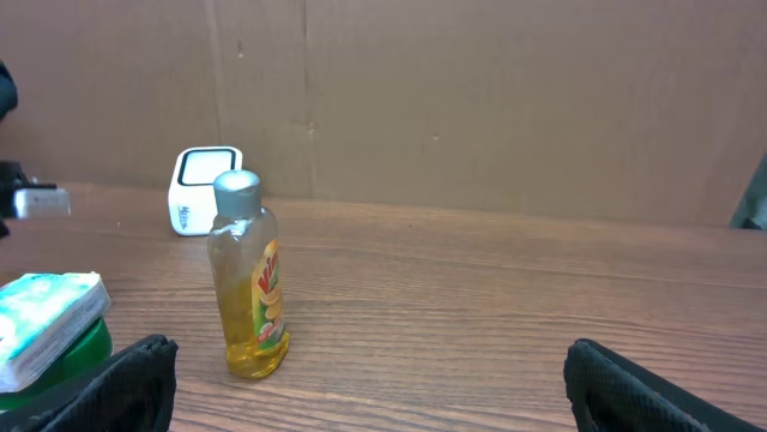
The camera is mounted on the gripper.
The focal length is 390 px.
The distance separating the yellow bottle at column 249, row 282 from the fingertips is 21.2 centimetres.
